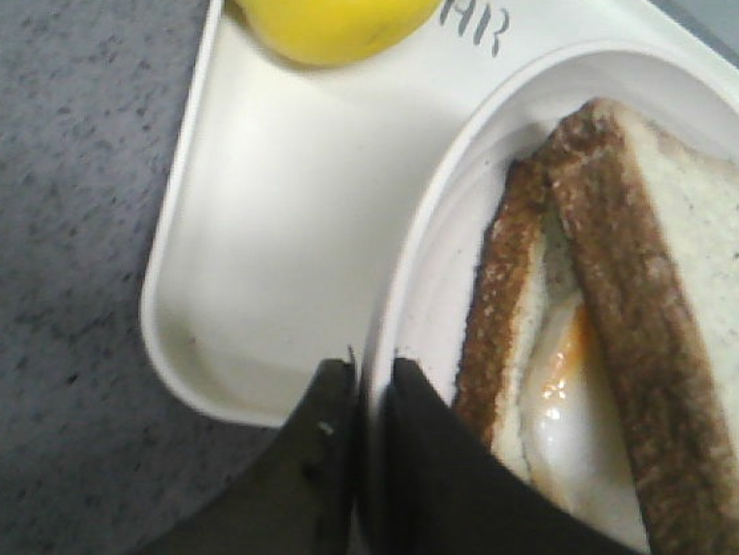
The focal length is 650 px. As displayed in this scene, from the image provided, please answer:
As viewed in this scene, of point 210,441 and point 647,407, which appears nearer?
point 647,407

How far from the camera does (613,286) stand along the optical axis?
159 millimetres

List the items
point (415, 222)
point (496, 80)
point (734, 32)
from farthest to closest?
point (734, 32) > point (496, 80) > point (415, 222)

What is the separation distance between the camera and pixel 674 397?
0.483 feet

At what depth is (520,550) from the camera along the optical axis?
6.4cm

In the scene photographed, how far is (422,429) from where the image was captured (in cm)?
9.2

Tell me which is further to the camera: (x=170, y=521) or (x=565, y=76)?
(x=170, y=521)

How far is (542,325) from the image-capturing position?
169 mm

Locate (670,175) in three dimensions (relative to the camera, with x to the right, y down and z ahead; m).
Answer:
(0.076, -0.026, 0.166)

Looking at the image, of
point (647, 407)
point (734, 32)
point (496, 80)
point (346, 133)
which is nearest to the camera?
point (647, 407)

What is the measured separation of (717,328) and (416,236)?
0.080 m

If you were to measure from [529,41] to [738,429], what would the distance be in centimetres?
25.0

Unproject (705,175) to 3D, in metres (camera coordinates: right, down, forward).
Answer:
(0.089, -0.027, 0.174)

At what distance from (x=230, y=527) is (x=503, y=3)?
1.060 ft

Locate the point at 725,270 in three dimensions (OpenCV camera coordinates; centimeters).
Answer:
(8.8, -0.2, 16.3)

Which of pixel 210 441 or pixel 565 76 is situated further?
pixel 210 441

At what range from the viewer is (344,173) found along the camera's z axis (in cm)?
25.2

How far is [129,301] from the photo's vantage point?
19.5cm

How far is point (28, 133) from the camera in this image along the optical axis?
0.189 meters

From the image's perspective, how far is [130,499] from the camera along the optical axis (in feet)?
0.608

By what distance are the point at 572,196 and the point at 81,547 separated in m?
0.159

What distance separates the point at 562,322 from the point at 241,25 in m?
0.158

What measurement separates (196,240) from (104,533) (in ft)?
0.288
